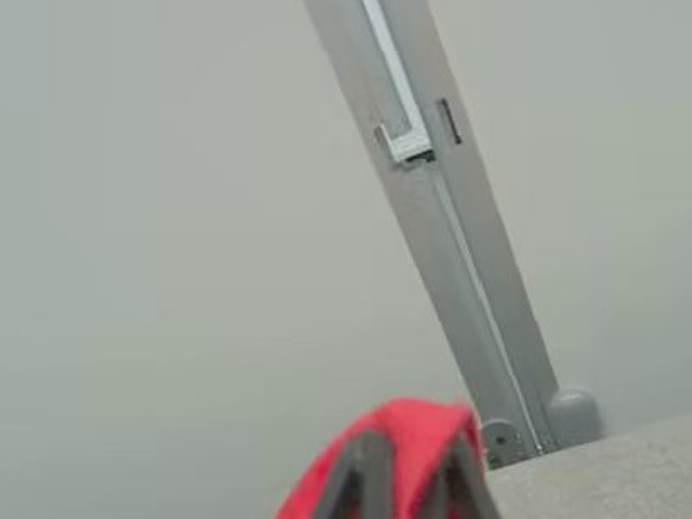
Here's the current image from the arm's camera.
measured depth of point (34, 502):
81 centimetres
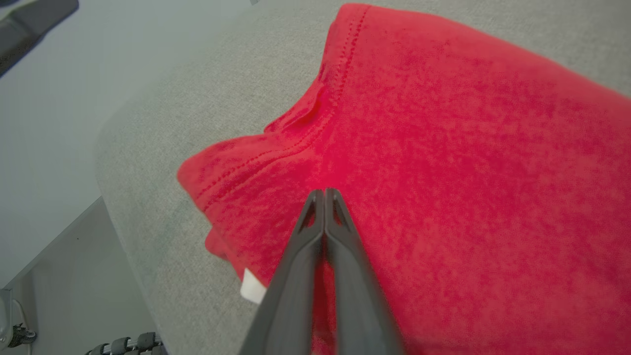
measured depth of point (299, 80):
22 centimetres
